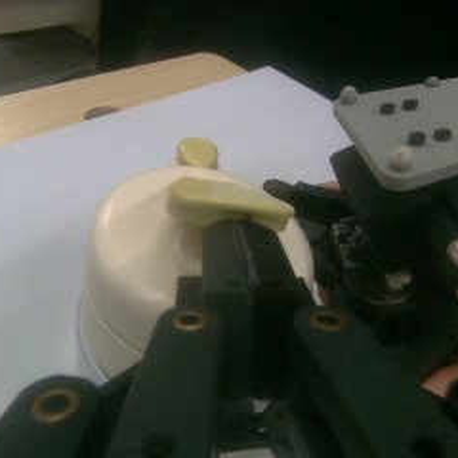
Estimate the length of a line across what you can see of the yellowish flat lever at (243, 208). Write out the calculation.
Real span ≈ 3.0 cm
Opposite edges: (168, 197), (292, 216)
Apparent span = √((292 − 168)² + (216 − 197)²) = 125 px
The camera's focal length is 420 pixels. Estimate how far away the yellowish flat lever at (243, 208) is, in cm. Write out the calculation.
Distance from the camera = focal length × real span ÷ apparent span = 420 × 3.0 ÷ 125 = 10.1 cm
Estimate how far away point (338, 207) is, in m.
0.180
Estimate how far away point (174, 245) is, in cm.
11.0
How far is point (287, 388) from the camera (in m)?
0.079
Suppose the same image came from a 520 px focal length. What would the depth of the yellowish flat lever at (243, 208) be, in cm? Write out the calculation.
Distance from the camera = focal length × real span ÷ apparent span = 520 × 3.0 ÷ 125 = 12.5 cm
